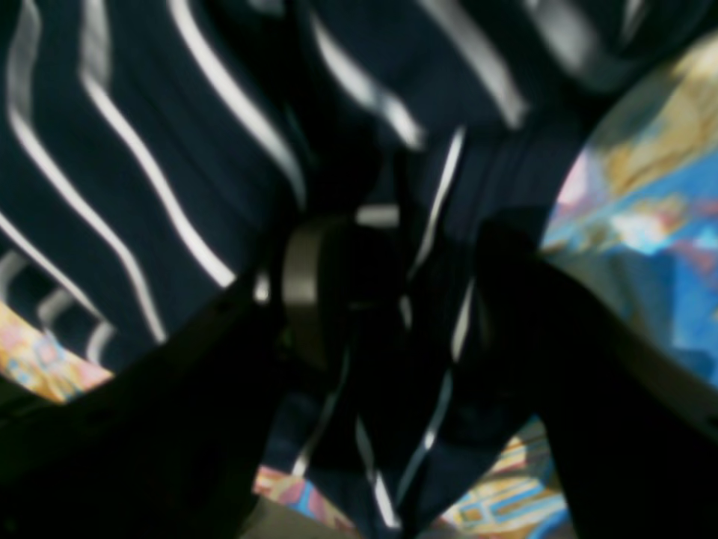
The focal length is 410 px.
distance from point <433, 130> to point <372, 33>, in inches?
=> 1.2 in
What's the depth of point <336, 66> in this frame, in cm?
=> 11.2 cm
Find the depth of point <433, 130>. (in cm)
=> 10.7 cm
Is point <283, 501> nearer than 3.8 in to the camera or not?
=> no
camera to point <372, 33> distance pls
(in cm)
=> 10.7 cm
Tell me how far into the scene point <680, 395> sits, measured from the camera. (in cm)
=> 5.2 cm
